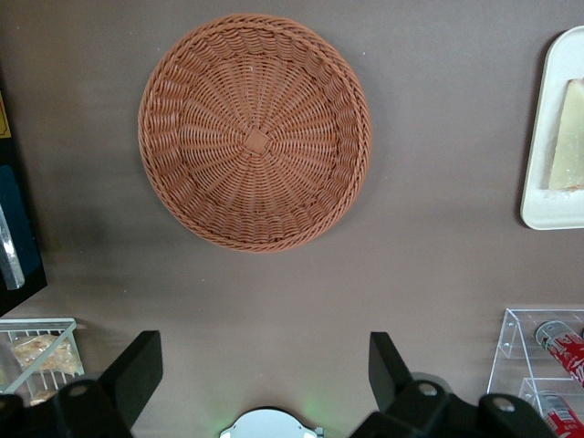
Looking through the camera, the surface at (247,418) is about 64.8 cm away.
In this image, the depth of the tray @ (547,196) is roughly 50.4 cm.
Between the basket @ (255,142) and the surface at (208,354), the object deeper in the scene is the surface at (208,354).
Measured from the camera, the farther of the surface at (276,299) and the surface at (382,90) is the surface at (276,299).
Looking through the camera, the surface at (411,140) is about 48.7 cm away.
